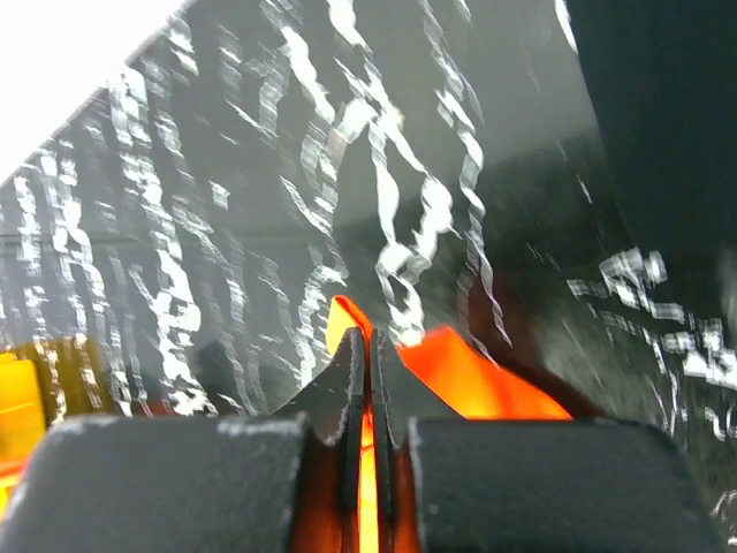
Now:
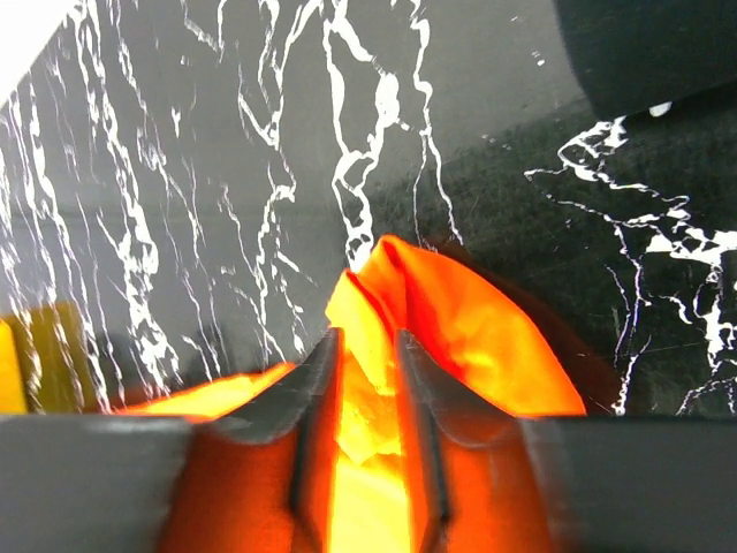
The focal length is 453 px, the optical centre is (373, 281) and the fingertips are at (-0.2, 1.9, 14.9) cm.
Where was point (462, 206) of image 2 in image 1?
[513, 315]
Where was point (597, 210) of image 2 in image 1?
[638, 333]
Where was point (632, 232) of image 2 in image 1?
[671, 354]
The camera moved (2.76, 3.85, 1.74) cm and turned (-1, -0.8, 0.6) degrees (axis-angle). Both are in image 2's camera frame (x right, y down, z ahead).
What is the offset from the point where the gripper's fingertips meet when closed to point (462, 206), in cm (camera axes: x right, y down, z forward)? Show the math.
In image 1: (513, 315)
Lens distortion: small
Without the rotation = (513, 315) rotated by (1, 0.8, -0.6) degrees = (520, 306)
Disparity in y = 306 - 206 = 100 px
Pixels from centre = 306 - 281 = 25 px
Depth = (focal length * move down - pixels from centre * move ahead) / disparity = (453 * 3.85 - 25 * 1.74) / 100 = (1744.05 - 43.5) / 100 = 1700.55 / 100 = 17.0 cm
Right of the camera = (x - centre x) * depth / focal length = (462 - 373) * 17.0 / 453 = 3.3 cm
Down from the camera = (y - centre y) * depth / focal length = (206 - 281) * 17.0 / 453 = -2.8 cm
Offset = (right, down, depth) - fingertips = (3.3, -2.8, 17.0) - (-0.2, 1.9, 14.9) = (3.5, -4.7, 2.1) cm
Would closing now pinch that exact spot? no
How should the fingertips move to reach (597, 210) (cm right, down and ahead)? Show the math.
In image 1: (638, 333)
Lens distortion: small
Without the rotation = (638, 333) rotated by (1, 0.8, -0.6) degrees = (647, 323)
Disparity in y = 323 - 210 = 113 px
Pixels from centre = 323 - 281 = 42 px
Depth = (focal length * move down - pixels from centre * move ahead) / disparity = (453 * 3.85 - 42 * 1.74) / 113 = (1744.05 - 73.08) / 113 = 1670.97 / 113 = 14.8 cm
Right of the camera = (x - centre x) * depth / focal length = (597 - 373) * 14.8 / 453 = 7.3 cm
Down from the camera = (y - centre y) * depth / focal length = (210 - 281) * 14.8 / 453 = -2.3 cm
Offset = (right, down, depth) - fingertips = (7.3, -2.3, 14.8) - (-0.2, 1.9, 14.9) = (7.5, -4.2, -0.1) cm
Would closing now pinch that exact spot? no
